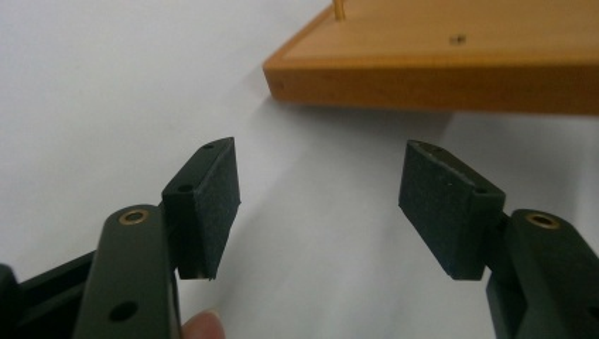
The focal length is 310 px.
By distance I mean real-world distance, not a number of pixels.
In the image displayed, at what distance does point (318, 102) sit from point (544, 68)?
0.278 ft

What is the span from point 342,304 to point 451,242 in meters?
0.065

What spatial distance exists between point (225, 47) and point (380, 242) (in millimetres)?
145

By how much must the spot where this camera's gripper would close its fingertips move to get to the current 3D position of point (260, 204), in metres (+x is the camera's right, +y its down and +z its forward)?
(-0.022, 0.020, 0.032)

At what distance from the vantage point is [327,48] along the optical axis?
6.29 inches

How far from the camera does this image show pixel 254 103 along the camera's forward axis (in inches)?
6.69

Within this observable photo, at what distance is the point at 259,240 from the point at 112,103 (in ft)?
0.338

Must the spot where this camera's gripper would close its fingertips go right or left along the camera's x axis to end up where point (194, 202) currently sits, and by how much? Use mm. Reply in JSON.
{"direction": "left", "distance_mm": 29}

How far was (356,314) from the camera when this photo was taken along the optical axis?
12.2 cm

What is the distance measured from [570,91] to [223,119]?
0.140m

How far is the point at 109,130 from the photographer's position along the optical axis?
146 mm

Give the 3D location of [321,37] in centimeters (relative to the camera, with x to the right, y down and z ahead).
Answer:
(1.2, -7.6, 17.6)

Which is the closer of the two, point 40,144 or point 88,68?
point 40,144

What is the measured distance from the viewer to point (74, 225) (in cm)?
12.2

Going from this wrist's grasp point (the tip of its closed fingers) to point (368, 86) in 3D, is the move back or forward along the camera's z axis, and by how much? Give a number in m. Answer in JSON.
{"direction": "forward", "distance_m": 0.019}

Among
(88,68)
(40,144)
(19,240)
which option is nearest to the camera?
(19,240)

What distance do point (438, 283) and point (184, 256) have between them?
11.1 cm

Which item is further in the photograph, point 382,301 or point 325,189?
point 325,189

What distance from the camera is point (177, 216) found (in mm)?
71

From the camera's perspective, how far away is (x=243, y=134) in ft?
0.518

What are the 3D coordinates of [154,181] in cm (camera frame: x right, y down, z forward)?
(-6.5, 0.5, 13.7)

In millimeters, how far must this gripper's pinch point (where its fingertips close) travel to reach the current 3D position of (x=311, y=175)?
45

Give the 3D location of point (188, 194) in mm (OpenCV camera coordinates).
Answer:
(-25, 5, 69)

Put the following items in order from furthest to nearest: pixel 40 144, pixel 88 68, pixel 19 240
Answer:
pixel 88 68 → pixel 40 144 → pixel 19 240

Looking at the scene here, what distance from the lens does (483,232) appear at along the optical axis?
69mm

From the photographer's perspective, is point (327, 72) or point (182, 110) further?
point (182, 110)

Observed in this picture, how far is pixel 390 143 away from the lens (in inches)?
6.73
